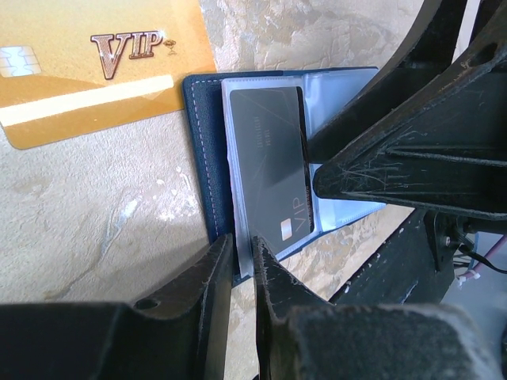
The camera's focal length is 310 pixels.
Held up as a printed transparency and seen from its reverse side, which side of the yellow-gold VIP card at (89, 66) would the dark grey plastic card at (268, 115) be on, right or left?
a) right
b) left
b
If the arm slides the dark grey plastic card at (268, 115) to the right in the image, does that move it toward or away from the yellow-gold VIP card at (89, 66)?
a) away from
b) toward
a
